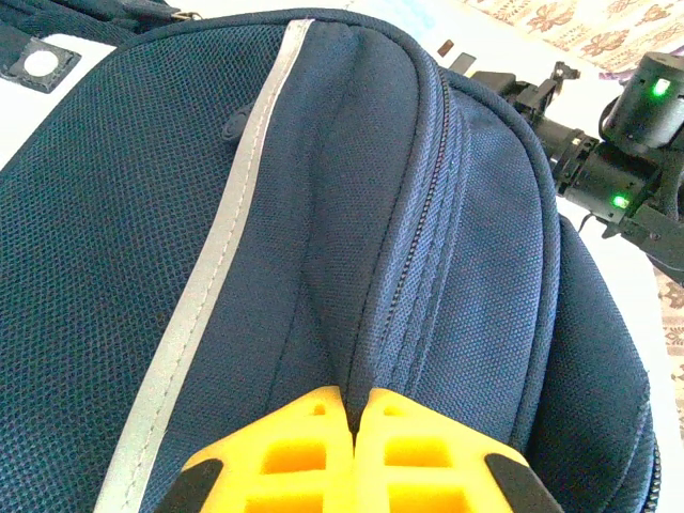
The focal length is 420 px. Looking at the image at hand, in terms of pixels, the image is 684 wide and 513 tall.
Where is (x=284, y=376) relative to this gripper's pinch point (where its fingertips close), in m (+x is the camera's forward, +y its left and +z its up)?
(0.020, 0.018, 0.002)

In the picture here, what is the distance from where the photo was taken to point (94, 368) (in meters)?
0.117

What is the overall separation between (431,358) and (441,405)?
0.012 meters

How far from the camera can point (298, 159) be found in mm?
128

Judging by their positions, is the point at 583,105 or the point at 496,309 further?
the point at 583,105

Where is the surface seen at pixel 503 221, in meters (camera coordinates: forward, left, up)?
(0.126, -0.048, 0.011)

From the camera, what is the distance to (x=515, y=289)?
0.393ft

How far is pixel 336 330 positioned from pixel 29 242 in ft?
0.332

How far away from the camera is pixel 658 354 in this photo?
65.6 cm

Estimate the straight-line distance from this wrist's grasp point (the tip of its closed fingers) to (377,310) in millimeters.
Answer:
23

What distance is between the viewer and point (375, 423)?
0.073 metres

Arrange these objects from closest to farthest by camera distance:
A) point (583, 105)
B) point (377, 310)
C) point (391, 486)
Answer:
point (391, 486)
point (377, 310)
point (583, 105)

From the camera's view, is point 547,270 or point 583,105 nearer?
point 547,270

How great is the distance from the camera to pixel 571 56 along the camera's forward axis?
2.175 ft

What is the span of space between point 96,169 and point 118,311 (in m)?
0.047

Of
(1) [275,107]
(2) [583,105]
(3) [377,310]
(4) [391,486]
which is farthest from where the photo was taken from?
(2) [583,105]

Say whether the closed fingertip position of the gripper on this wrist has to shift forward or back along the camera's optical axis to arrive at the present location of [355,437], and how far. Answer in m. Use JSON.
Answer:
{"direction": "back", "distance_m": 0.022}

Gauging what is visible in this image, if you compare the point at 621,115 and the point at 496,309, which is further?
the point at 621,115

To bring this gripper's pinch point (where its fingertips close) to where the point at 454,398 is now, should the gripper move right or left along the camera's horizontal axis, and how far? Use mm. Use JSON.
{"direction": "right", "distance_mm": 26}

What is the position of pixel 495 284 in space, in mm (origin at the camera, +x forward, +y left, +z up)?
(120, -43, -8)

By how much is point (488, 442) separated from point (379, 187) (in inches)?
2.55

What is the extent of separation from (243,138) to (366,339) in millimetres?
77

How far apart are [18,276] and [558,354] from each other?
16.5 cm

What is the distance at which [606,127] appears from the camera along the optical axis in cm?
31.8

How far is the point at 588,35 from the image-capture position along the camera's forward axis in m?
0.634

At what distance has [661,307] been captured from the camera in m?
0.683

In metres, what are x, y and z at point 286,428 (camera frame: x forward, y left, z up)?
(0.073, 0.010, -0.030)
